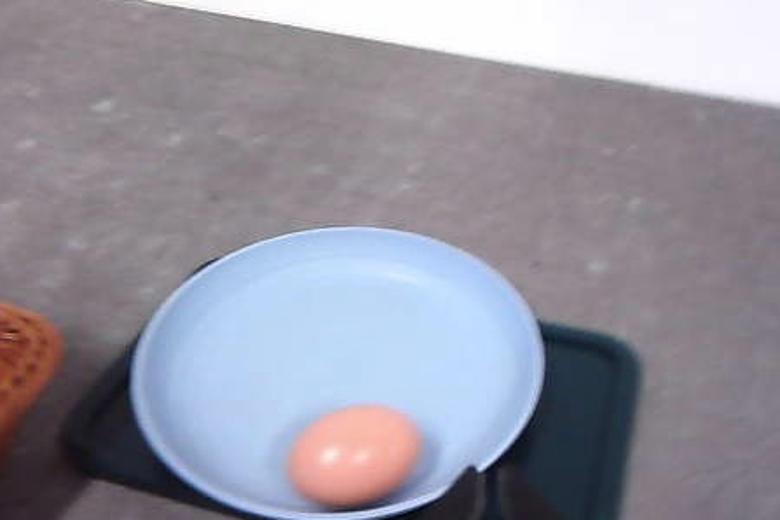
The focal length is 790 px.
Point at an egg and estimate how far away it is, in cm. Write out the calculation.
Position in the image: (362, 449)
Edge pixels: (288, 477), (419, 434)
Apparent size = sqrt((419 - 288)**2 + (477 - 434)**2) = 138 px
Physical size ~ 5.9 cm
Depth = focal length * physical size / apparent size = 790 * 5.9 / 138 = 33.8 cm
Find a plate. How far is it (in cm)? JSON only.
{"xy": [307, 323], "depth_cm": 44.5}
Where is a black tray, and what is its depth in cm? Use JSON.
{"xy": [571, 449], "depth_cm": 40.1}
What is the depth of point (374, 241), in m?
0.47
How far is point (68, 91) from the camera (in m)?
0.65
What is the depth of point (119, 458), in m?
0.38
